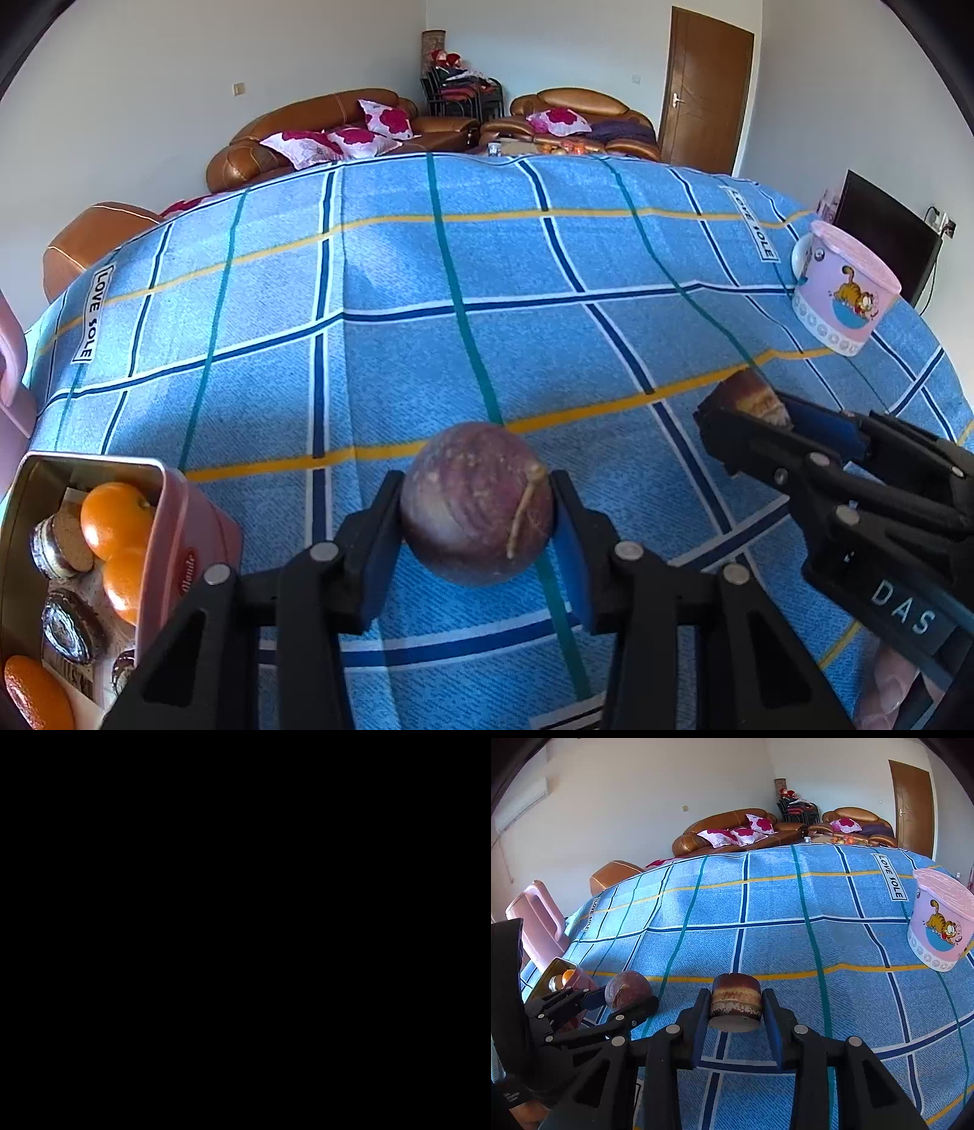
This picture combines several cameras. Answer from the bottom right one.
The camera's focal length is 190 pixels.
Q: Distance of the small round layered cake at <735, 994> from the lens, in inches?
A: It's about 4.0 in away.
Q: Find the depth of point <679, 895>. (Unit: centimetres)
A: Close to 27.4 cm.
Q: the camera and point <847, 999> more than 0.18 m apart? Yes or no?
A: No
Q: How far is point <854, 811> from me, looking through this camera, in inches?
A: That's 83.2 in.
